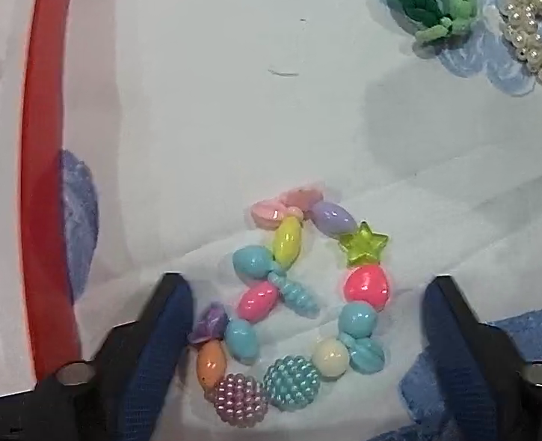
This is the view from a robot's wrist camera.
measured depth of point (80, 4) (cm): 15.9
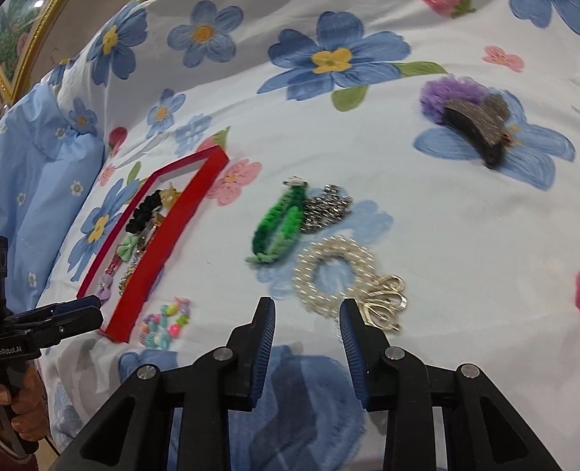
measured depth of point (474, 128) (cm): 17.0
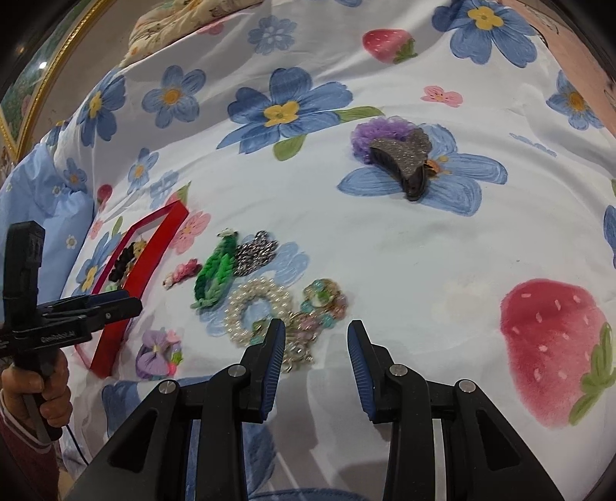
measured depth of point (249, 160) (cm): 33.6
